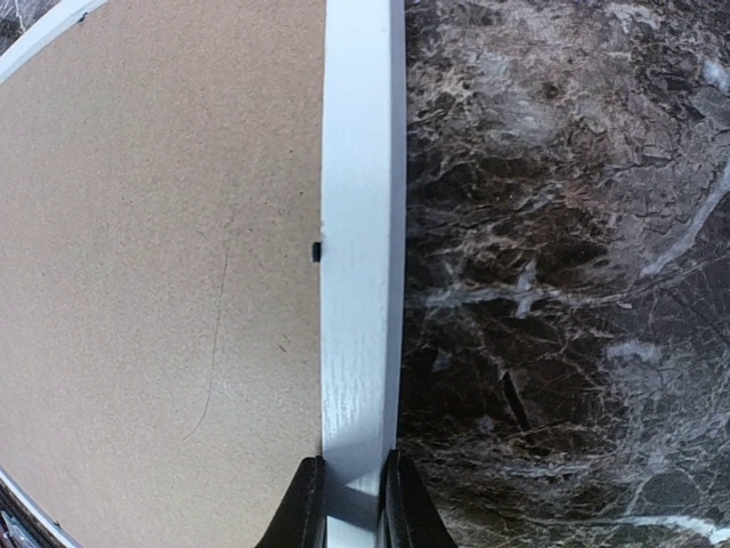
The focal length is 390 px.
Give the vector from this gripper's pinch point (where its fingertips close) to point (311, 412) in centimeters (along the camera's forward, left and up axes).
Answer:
(0.7, 1.2, 1.5)

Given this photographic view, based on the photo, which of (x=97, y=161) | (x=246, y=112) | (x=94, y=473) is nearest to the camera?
(x=246, y=112)

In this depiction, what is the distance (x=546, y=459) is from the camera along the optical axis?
8.5 cm

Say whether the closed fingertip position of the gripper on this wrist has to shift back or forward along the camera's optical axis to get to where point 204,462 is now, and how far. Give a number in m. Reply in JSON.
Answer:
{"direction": "forward", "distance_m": 0.023}

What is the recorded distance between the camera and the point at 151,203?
0.11m

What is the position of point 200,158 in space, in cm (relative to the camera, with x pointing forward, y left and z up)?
(10.1, 4.3, 3.3)

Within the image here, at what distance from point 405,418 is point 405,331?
0.02 meters

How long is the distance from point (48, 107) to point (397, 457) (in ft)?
0.63

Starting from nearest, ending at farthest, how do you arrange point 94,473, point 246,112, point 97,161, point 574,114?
1. point 574,114
2. point 246,112
3. point 97,161
4. point 94,473

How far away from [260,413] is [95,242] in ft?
0.28

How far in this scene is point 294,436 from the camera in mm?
103

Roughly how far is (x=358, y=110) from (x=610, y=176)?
0.06m

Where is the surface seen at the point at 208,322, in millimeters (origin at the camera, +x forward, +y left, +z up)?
(106, 42, -14)

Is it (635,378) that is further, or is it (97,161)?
(97,161)

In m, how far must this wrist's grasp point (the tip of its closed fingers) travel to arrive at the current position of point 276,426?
0.03

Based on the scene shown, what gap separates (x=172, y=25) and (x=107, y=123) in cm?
4.1

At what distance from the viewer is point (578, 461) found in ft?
0.27

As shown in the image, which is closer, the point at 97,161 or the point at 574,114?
the point at 574,114

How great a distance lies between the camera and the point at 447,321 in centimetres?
9.0

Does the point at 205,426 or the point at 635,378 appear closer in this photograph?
the point at 635,378

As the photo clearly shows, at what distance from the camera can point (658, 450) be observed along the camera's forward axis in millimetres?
73

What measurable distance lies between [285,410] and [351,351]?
0.099 feet

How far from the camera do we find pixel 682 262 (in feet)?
0.22

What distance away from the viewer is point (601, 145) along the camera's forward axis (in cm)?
7.3

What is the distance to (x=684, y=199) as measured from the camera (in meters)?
0.07

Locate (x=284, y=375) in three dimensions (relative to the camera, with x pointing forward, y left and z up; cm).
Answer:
(10.1, 1.9, -2.7)

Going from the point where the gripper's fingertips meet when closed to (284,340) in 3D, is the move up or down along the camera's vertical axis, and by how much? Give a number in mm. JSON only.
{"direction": "up", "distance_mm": 35}
